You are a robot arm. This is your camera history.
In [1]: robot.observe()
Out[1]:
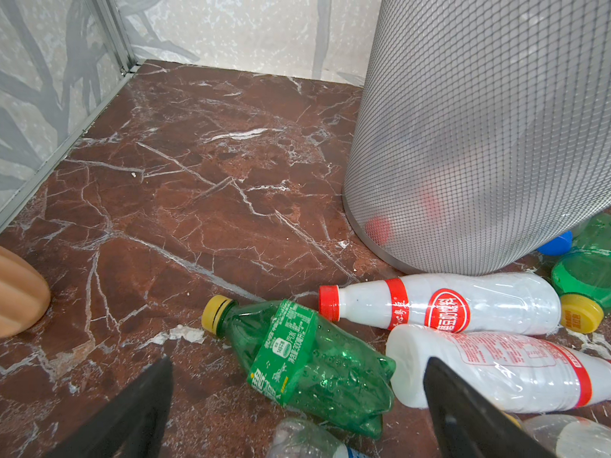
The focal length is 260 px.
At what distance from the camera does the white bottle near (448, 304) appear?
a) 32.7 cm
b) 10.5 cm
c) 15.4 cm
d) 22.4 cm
d) 22.4 cm

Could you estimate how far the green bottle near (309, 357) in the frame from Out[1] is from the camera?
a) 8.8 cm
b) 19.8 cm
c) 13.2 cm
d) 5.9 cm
b) 19.8 cm

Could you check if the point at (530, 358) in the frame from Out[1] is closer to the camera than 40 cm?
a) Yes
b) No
a) Yes

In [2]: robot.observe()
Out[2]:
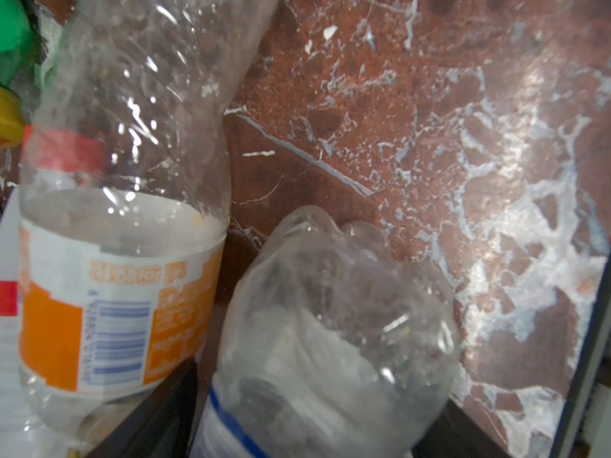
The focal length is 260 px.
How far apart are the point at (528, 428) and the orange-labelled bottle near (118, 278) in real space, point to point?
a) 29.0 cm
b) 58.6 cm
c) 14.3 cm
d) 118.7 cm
c) 14.3 cm

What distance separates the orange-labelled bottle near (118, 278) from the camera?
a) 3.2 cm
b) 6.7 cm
b) 6.7 cm

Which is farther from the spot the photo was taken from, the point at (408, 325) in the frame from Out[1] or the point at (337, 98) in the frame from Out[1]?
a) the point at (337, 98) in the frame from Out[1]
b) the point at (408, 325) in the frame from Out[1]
a) the point at (337, 98) in the frame from Out[1]

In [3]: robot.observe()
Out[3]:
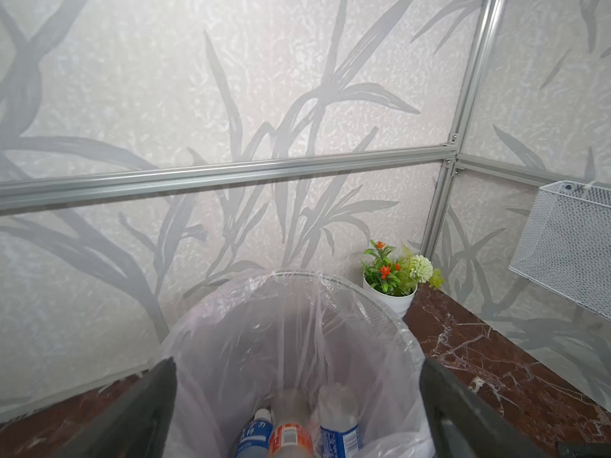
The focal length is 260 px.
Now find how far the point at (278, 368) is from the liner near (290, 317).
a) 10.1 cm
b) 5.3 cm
a) 10.1 cm

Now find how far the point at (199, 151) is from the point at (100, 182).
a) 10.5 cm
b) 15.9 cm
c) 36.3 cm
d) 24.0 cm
b) 15.9 cm

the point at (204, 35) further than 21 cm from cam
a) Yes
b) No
a) Yes

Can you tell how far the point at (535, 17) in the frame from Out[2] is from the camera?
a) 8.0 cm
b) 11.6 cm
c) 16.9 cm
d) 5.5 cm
a) 8.0 cm

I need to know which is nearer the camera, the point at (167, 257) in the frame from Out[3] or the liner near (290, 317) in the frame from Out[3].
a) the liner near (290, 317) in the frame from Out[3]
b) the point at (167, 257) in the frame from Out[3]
a) the liner near (290, 317) in the frame from Out[3]

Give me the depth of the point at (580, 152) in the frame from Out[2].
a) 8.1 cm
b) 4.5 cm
a) 8.1 cm

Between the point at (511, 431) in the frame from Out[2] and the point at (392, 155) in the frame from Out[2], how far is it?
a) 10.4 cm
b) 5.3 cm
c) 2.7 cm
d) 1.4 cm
a) 10.4 cm

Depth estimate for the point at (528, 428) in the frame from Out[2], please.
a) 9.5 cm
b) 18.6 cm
a) 9.5 cm

